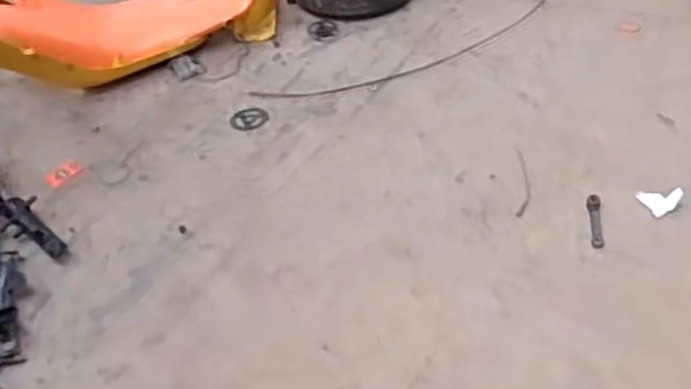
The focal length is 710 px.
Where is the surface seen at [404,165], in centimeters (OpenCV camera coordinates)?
(12.8, -6.2, 151.7)

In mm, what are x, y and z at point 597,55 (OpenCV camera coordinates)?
(646, -354, 1732)

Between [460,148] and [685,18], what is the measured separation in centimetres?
83.7

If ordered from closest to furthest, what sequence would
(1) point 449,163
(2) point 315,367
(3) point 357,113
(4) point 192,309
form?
1. (2) point 315,367
2. (4) point 192,309
3. (1) point 449,163
4. (3) point 357,113

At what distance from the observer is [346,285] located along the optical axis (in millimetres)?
1329

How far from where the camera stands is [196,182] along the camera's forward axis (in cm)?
157.6

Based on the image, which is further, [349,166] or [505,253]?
[349,166]

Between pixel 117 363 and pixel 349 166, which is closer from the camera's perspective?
pixel 117 363

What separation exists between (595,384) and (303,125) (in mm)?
872

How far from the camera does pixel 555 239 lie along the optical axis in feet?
4.282

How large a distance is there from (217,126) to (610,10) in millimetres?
1098

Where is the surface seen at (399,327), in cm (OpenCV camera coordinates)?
(9.7, 22.4, 123.7)

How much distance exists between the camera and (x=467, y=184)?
1433mm

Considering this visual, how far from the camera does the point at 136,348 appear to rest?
1281 mm

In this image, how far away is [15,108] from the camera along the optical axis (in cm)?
186.7

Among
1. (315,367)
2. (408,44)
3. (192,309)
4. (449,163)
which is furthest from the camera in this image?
(408,44)

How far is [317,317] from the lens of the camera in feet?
4.220

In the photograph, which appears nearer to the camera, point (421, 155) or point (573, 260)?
point (573, 260)

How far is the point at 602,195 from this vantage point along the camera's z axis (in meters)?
1.363

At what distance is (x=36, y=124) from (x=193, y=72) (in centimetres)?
36.8

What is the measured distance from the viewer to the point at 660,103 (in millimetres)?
1564

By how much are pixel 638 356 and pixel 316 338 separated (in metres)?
0.534

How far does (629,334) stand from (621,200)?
29.9cm
